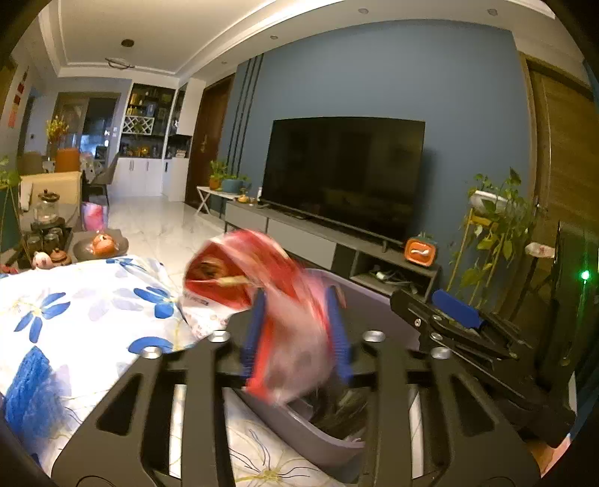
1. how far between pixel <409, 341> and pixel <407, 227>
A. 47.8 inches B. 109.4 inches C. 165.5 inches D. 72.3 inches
A.
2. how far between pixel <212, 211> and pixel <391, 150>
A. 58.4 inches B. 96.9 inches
B.
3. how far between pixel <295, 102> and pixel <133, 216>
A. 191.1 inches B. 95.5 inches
B.
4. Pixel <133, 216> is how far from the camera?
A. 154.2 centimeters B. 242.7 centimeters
B.
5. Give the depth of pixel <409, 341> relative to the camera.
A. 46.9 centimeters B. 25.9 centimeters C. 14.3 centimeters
B.
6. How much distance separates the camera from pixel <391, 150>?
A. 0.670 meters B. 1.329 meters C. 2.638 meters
B.
